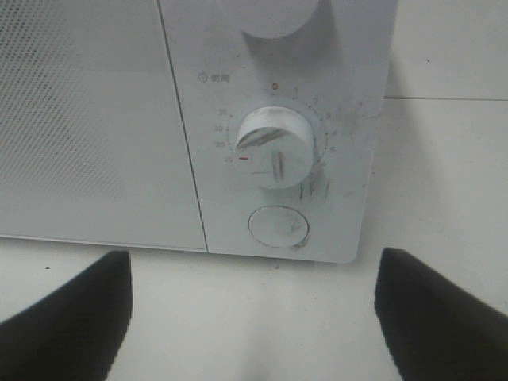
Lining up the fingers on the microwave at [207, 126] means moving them 2.1 centimeters left and 2.5 centimeters up.
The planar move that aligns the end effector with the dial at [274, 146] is 1.0 centimeters right and 2.1 centimeters up.
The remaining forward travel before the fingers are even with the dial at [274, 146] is 6.8 centimeters.
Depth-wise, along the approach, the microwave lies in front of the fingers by 9.0 centimeters.
